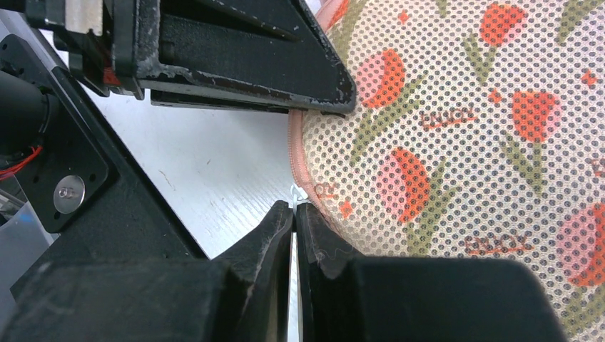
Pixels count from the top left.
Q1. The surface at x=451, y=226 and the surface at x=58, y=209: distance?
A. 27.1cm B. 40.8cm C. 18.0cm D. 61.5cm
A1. A

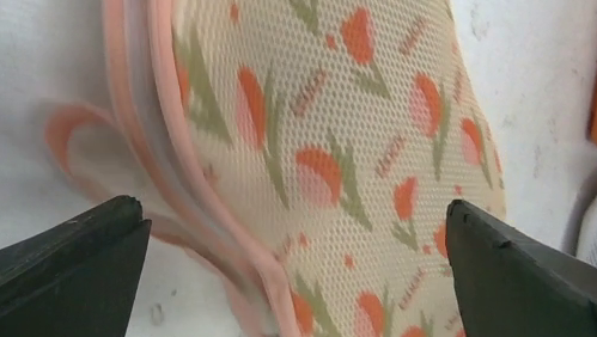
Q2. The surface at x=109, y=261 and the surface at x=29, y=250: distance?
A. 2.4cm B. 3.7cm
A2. A

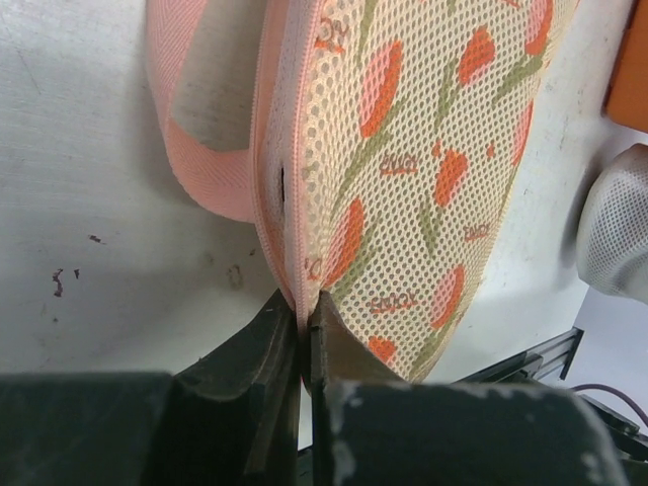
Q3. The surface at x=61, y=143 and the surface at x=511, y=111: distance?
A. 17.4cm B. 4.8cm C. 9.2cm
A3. A

